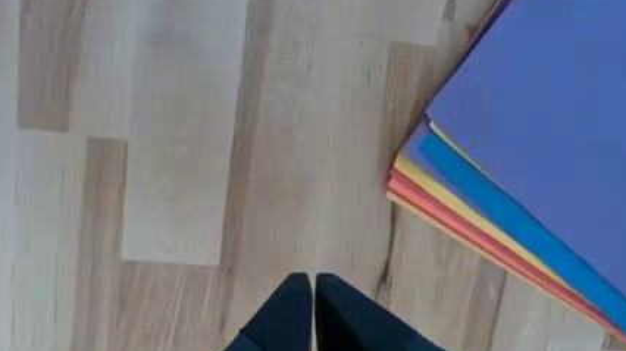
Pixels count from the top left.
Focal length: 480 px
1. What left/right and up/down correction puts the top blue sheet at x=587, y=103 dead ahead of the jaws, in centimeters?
Right: 14.4 cm; up: 2.8 cm
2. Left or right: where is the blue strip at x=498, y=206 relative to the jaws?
Right
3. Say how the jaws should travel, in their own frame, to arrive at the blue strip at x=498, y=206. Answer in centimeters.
Right: 10.2 cm; down: 2.1 cm; forward: 12.8 cm
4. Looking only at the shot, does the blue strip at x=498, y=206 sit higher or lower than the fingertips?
Higher
